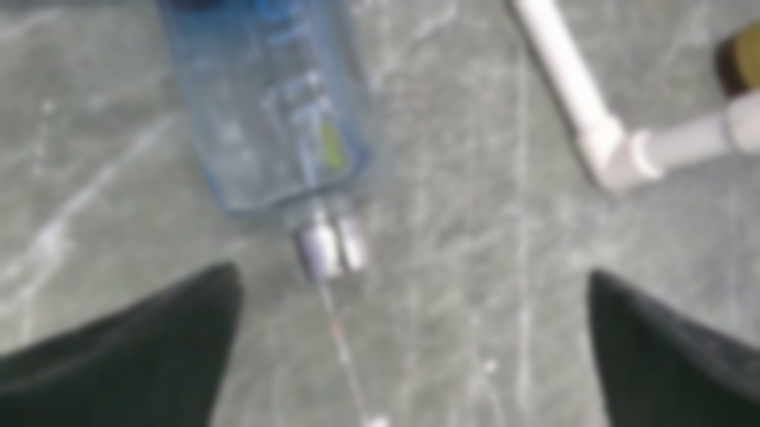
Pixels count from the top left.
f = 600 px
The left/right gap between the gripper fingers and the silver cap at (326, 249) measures 37 mm to the left.
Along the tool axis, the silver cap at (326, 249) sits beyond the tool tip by 53 mm.
